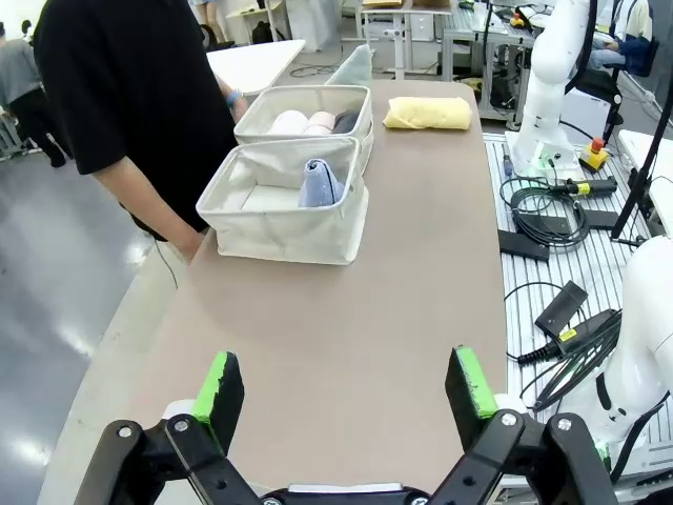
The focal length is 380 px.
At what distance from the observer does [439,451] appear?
0.46 metres

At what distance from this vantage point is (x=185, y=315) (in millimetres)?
656

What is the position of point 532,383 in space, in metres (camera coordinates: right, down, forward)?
(0.376, 0.241, 0.628)

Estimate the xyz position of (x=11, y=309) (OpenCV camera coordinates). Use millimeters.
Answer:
(-2210, 366, 1908)

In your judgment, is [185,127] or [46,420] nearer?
[185,127]

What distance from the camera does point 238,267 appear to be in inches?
28.11

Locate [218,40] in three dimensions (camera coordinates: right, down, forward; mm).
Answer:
(-1407, -2616, 3964)

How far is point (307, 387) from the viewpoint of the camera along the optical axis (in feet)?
1.80

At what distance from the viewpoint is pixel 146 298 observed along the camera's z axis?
6.025ft

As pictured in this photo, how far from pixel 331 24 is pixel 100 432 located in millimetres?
4640

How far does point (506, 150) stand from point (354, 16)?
4.25 m

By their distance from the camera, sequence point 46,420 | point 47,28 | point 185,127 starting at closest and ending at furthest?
point 47,28, point 185,127, point 46,420

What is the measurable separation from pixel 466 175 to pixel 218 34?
4.35 metres

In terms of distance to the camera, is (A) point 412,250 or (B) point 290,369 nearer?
(B) point 290,369

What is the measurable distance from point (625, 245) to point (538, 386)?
505 millimetres

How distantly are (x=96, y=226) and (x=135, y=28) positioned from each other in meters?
2.19

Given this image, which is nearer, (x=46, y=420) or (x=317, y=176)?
(x=317, y=176)

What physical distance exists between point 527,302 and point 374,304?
0.37 meters

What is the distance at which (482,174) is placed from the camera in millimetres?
815

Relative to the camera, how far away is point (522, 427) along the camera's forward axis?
96 mm

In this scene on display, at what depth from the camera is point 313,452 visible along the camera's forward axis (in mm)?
482

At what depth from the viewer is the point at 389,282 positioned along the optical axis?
65.5 centimetres

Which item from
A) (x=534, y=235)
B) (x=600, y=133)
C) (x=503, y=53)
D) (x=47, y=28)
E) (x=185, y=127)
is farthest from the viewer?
(x=503, y=53)
